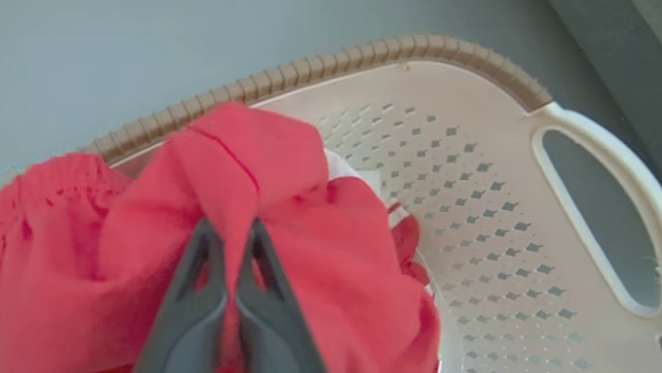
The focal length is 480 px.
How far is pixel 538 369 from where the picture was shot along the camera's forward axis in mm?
286

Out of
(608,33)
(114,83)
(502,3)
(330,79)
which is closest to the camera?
(330,79)

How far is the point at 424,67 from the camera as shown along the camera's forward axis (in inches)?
9.30

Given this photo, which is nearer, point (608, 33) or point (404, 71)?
point (404, 71)

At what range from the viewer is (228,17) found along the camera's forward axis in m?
0.362

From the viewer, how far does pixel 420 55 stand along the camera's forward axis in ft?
0.760

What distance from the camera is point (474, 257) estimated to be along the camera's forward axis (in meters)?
0.312

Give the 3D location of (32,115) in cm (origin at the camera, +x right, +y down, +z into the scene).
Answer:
(-20.0, -5.0, 29.2)

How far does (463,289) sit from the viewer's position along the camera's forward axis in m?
0.325

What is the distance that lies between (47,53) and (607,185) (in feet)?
1.461

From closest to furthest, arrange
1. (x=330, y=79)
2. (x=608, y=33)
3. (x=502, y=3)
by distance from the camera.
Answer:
1. (x=330, y=79)
2. (x=608, y=33)
3. (x=502, y=3)

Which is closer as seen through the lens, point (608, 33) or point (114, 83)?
point (114, 83)

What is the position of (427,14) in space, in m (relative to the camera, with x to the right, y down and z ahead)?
(0.076, -0.141, 0.426)

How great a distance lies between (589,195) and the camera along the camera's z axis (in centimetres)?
43.3

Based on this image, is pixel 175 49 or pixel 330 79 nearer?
pixel 330 79

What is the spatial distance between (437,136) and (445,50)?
60mm

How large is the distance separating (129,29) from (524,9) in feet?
1.096

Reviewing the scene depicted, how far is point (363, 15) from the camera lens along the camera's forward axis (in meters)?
0.405

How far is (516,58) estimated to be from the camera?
0.441 metres

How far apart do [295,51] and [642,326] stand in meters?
0.267

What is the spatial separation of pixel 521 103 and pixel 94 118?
0.829 feet

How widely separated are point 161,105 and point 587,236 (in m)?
0.259

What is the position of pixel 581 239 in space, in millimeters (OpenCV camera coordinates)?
(114, 25, 254)
